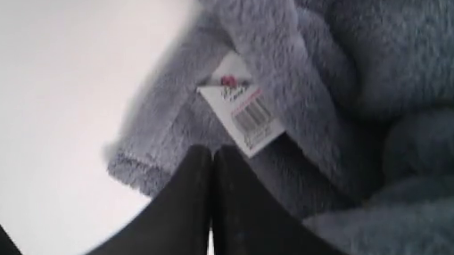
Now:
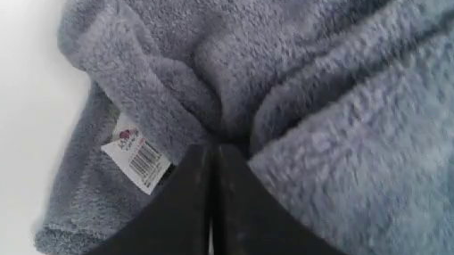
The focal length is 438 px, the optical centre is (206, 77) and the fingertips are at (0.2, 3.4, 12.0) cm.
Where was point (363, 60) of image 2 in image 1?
out of view
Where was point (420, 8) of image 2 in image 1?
out of view
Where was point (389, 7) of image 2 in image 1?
out of view
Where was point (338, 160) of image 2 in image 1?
out of view
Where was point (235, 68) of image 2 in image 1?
[423, 61]
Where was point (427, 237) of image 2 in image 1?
out of view
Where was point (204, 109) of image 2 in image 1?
[338, 81]
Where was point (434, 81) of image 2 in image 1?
out of view
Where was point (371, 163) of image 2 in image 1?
out of view
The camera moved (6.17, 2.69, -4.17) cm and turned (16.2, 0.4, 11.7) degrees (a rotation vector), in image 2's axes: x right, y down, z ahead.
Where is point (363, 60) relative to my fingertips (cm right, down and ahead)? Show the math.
Same point in image 1: out of view, so can't triangulate
Depth ≈ 13.5 cm
Right of the camera = (x - centre x) · depth / focal length = (363 - 206) · 13.5 / 438 = 4.8 cm
Down from the camera = (y - centre y) · depth / focal length = (60 - 77) · 13.5 / 438 = -0.5 cm
From the fingertips = (right, down, depth) - fingertips = (4.8, -0.5, 13.5) - (0.2, 3.4, 12.0) = (4.6, -3.9, 1.5) cm
Between the fingers? no
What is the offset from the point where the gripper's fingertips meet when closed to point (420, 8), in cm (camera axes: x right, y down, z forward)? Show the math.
Same point in image 1: out of view, so can't triangulate
Depth ≈ 12.8 cm
Right of the camera = (x - centre x) · depth / focal length = (420 - 206) · 12.8 / 438 = 6.3 cm
Down from the camera = (y - centre y) · depth / focal length = (8 - 77) · 12.8 / 438 = -2.0 cm
From the fingertips = (right, down, depth) - fingertips = (6.3, -2.0, 12.8) - (0.2, 3.4, 12.0) = (6.1, -5.4, 0.8) cm
Between the fingers? no
